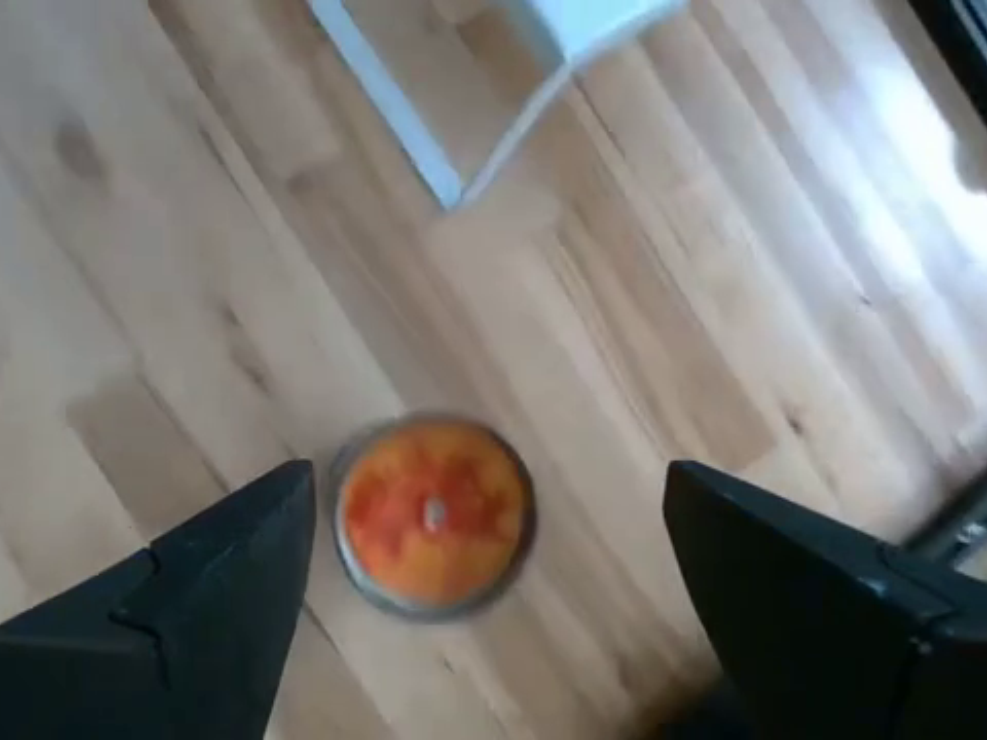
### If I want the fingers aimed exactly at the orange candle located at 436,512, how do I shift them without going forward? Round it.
1 cm left and 9 cm down.

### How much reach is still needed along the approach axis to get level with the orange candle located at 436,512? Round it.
About 12 cm.

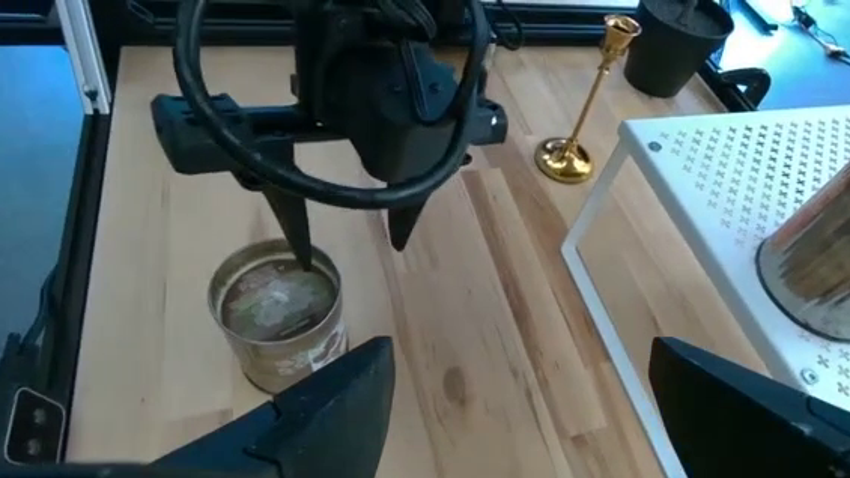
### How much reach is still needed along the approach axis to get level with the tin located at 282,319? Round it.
About 18 cm.

